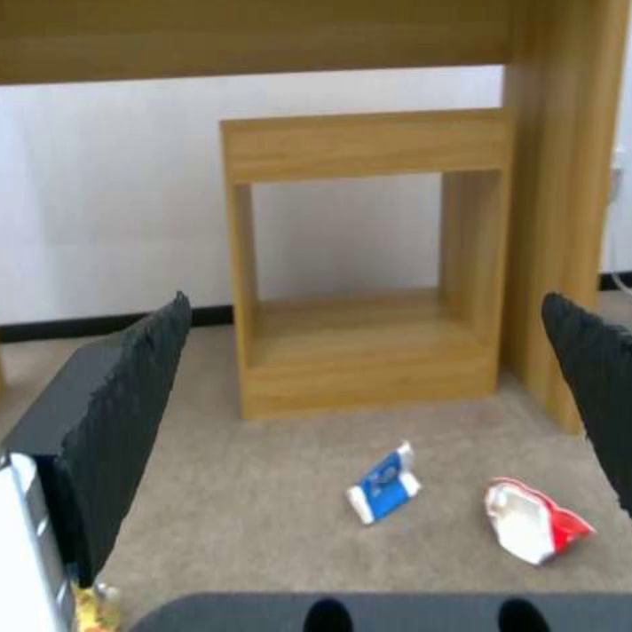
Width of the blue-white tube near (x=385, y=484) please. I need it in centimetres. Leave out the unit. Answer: 7.6
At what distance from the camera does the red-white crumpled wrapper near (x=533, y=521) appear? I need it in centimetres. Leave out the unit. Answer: 61.9
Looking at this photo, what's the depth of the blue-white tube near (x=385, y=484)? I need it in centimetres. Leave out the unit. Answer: 71.2
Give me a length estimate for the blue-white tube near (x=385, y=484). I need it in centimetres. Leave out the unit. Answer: 11.2
